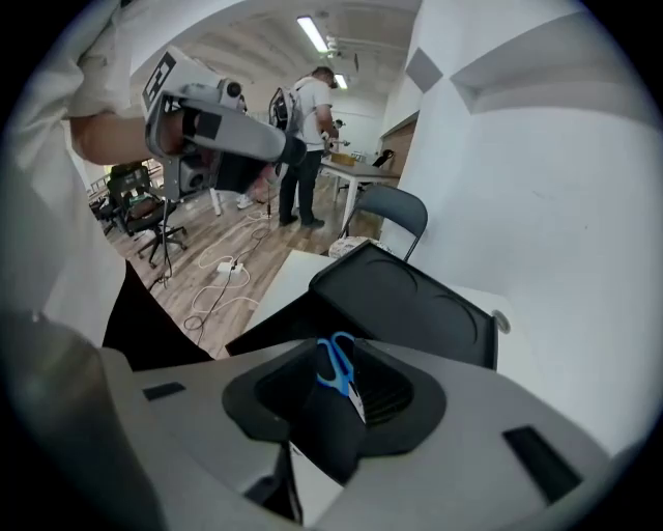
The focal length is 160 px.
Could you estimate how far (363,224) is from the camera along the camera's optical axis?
2.22m

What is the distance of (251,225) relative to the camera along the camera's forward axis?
171.6 centimetres

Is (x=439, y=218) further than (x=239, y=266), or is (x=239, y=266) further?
(x=239, y=266)

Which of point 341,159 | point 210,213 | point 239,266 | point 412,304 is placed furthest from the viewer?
point 210,213

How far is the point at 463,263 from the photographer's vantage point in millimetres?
533

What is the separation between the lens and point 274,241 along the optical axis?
5.164 feet

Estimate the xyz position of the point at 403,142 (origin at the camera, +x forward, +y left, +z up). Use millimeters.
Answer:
(1886, -1028, 1809)

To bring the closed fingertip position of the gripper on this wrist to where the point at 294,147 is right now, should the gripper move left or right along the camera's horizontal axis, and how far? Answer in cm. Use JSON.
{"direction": "left", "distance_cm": 2.5}

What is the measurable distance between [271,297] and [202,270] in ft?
4.48

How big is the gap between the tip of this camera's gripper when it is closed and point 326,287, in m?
0.09

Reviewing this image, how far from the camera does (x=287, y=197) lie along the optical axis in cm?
166.2

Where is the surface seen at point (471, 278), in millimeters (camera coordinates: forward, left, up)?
(474, -512, -54)

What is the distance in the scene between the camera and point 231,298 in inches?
39.95

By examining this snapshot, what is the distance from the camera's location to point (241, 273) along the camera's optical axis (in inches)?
47.07

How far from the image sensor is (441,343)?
0.480ft

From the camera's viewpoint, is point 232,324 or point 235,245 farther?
point 235,245

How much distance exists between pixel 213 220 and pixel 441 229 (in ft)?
7.80

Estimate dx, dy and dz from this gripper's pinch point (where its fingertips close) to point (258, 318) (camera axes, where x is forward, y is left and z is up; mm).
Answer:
(108, 107, -30)

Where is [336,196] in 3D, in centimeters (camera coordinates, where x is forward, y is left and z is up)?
(268.0, -2.9, 120.6)

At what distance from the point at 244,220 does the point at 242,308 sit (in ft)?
4.19

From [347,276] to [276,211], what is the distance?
2166 millimetres

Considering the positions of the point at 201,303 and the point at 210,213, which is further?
the point at 210,213

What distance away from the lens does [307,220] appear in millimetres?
1826

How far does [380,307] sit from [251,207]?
2426mm

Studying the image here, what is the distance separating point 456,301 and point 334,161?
1982mm

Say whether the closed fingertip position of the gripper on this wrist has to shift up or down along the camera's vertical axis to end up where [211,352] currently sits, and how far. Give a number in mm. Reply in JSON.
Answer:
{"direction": "down", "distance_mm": 477}

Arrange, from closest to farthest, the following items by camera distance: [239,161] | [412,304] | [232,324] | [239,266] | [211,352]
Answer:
[239,161], [412,304], [211,352], [232,324], [239,266]
